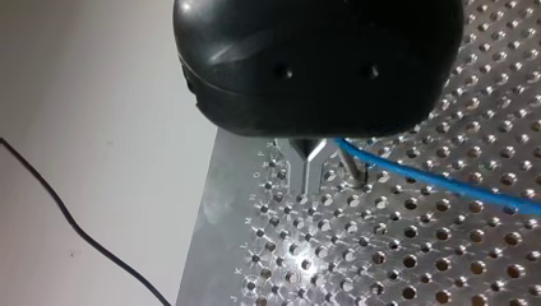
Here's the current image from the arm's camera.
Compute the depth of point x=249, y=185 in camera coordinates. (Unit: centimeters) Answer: About 32.9 cm.
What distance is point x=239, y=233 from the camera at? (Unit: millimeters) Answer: Roughly 313 mm.
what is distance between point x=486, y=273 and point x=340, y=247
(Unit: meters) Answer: It's about 0.093 m.
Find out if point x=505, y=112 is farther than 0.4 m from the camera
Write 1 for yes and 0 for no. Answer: 0
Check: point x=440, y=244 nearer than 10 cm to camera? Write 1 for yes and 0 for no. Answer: 0
